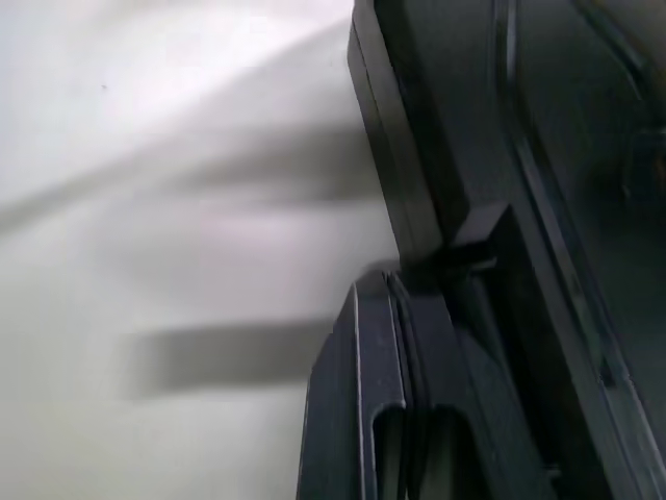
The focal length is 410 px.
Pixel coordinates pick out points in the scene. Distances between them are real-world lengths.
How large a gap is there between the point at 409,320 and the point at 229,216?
0.058 meters

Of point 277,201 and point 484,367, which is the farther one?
point 277,201

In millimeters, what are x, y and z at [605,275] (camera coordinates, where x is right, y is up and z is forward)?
(49, -5, 72)

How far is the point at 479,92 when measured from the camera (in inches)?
3.10

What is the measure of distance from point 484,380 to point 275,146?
82 millimetres

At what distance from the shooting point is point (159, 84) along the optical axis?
4.74 inches

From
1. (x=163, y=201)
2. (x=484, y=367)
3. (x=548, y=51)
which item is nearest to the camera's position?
(x=484, y=367)

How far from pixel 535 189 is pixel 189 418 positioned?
0.085m

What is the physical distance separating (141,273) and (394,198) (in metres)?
0.065

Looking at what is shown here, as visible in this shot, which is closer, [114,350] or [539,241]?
[539,241]

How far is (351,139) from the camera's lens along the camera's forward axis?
116mm

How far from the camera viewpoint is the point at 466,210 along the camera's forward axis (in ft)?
0.234

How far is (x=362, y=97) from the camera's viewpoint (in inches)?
4.36

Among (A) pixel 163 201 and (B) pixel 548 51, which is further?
(A) pixel 163 201

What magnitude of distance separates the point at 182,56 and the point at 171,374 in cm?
9.3

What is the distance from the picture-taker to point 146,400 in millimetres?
91

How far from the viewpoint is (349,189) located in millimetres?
112

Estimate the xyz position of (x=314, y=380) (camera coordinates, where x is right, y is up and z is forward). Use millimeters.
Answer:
(-2, -20, 64)

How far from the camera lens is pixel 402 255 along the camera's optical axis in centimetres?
9.6

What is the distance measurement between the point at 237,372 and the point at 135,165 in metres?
0.063

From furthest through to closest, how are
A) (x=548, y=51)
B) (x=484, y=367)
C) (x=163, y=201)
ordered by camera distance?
1. (x=163, y=201)
2. (x=548, y=51)
3. (x=484, y=367)

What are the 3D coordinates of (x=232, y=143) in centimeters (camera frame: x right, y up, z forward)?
(-2.7, 3.0, 11.5)

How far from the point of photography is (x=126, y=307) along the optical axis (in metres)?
0.098
